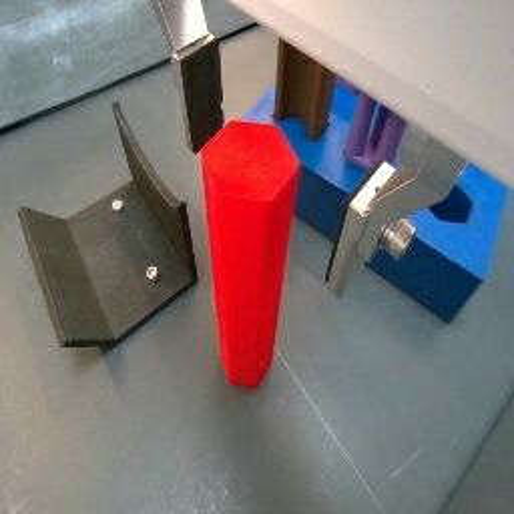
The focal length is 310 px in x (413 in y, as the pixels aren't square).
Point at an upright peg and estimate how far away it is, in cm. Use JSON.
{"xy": [245, 251], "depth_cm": 13.8}
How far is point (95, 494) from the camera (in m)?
0.204
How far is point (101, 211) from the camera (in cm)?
30.8
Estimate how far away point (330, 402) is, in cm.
23.3
